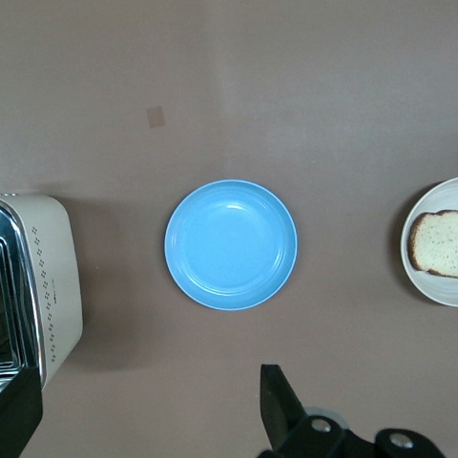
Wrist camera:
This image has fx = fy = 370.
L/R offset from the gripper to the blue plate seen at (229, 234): Right by 91 mm
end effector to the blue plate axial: 408 mm
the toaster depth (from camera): 400 mm
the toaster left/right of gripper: Left
